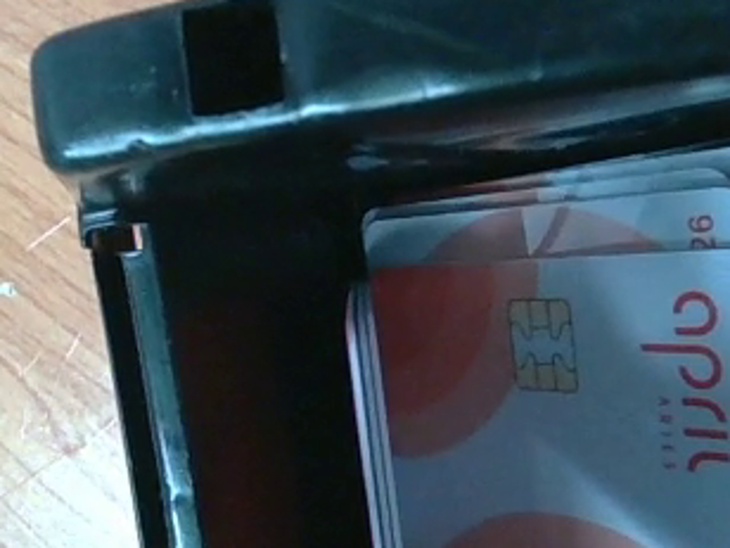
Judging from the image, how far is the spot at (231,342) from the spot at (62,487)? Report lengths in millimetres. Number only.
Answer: 84
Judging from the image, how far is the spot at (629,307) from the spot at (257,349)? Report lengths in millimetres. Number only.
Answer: 43
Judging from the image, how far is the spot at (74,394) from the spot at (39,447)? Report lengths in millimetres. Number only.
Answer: 15
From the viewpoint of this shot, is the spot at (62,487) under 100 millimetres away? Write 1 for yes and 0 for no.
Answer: 0
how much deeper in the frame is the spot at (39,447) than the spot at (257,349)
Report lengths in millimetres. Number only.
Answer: 63
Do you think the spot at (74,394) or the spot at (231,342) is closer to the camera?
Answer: spot at (231,342)
